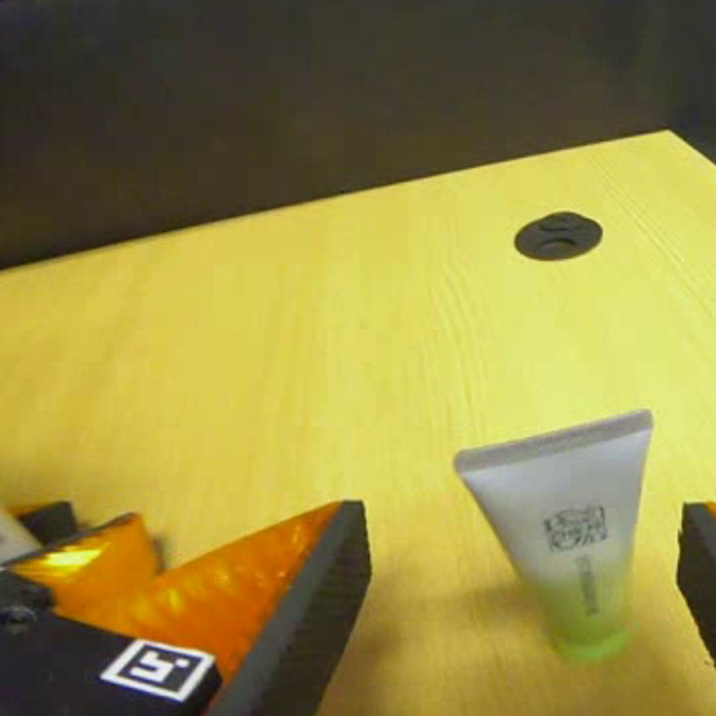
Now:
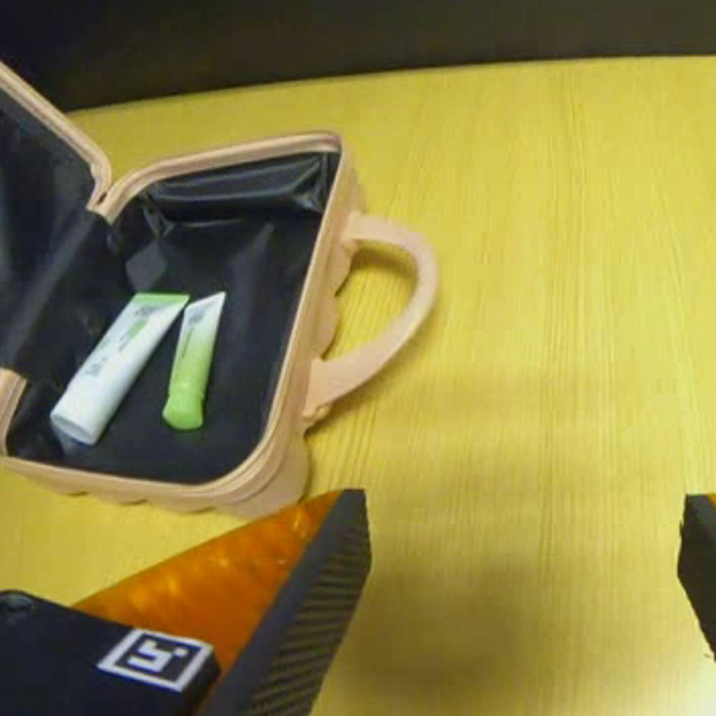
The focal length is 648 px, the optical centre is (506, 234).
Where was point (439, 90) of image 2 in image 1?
[19, 285]
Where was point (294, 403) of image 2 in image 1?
out of view
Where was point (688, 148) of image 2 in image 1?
[247, 333]
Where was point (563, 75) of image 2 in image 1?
[146, 249]
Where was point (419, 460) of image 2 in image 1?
out of view
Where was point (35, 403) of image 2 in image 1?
out of view
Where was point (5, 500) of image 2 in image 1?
out of view
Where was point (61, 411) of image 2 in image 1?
out of view
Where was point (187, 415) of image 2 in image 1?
out of view
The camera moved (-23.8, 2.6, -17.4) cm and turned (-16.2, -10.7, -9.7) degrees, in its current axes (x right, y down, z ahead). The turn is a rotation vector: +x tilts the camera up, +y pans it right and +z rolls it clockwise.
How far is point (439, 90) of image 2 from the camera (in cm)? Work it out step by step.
Match in image 1: (19, 285)
Lens distortion: too large to triangulate
Depth by eye ≈ 64.9 cm
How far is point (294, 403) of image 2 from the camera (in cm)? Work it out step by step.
Match in image 1: out of view, so can't triangulate
Depth by eye ≈ 31.7 cm
